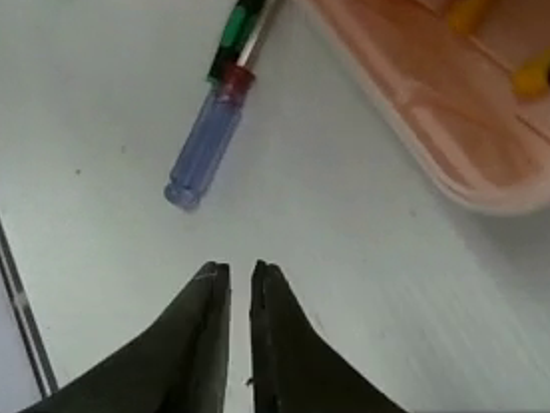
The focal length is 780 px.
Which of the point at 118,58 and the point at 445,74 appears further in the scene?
the point at 118,58

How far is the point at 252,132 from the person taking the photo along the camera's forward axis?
37.5 centimetres

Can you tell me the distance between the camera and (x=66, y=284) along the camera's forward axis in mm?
429

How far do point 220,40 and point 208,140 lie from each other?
0.178ft

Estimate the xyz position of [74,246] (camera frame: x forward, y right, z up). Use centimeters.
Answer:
(43.0, -11.0, -2.2)

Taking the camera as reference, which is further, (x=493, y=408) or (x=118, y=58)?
(x=118, y=58)

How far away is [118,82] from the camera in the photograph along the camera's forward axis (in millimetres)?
428

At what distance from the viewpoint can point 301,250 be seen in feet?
1.153

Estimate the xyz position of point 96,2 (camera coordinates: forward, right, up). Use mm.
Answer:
(445, -102, 116)

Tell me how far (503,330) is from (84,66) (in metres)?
0.275

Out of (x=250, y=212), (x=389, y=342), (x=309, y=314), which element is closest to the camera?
(x=309, y=314)

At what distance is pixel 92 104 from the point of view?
1.431ft

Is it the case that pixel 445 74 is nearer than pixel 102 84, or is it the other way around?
pixel 445 74

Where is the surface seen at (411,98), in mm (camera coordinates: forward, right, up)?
(224, 39, 31)

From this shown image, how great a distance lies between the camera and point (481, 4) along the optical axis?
0.308 m

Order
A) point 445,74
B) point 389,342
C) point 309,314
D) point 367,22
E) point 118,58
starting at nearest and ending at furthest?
point 309,314, point 367,22, point 445,74, point 389,342, point 118,58

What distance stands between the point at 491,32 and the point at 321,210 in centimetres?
10.4

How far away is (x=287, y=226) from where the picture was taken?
35.7 centimetres

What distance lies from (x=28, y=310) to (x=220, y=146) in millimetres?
158

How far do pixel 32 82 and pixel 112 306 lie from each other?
0.496 feet

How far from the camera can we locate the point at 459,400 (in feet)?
1.000

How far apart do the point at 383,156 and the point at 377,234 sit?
3.4 centimetres

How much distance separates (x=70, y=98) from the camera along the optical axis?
44.7 cm
